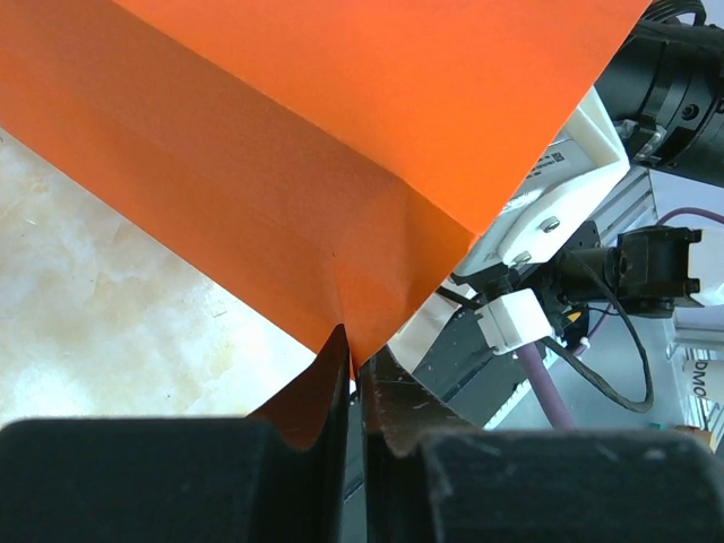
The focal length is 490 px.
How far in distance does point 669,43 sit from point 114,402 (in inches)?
12.49

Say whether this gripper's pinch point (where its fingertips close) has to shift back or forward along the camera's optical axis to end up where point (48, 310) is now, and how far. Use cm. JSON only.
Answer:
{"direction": "forward", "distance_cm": 10.8}

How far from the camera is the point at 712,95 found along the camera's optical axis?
0.18m

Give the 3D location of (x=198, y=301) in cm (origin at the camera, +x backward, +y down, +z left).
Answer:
(-31.0, 1.9, 10.4)

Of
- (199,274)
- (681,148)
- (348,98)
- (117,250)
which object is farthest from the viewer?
(199,274)

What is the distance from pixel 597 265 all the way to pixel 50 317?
0.50 m

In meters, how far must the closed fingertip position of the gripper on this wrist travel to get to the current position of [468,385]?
0.35

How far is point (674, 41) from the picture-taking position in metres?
0.18

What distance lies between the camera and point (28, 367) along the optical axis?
251mm

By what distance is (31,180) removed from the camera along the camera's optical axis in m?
0.25

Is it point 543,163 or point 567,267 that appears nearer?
point 543,163

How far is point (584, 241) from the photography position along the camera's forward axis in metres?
0.62

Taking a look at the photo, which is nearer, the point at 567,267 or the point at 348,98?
the point at 348,98

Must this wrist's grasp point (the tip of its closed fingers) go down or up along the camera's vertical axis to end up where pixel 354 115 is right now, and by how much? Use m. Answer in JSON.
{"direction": "up", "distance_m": 0.044}

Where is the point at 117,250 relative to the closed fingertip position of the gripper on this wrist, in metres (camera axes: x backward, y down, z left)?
(-0.130, -0.031, 0.140)

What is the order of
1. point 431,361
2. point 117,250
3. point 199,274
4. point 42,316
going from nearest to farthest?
point 42,316, point 117,250, point 199,274, point 431,361

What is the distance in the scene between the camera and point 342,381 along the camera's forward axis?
99mm

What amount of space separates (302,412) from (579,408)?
61.8cm

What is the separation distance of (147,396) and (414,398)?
0.25m

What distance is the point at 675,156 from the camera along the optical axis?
199 mm

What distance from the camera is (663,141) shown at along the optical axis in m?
0.19

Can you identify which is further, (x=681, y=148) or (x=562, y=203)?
(x=681, y=148)

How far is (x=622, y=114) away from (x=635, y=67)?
0.02 m

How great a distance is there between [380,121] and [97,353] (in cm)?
25.8

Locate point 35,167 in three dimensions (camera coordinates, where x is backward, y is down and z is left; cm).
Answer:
(-25.5, -5.5, 17.3)

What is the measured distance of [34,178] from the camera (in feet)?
0.83

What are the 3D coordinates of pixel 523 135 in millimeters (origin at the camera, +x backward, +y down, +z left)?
(-77, -22, -25)
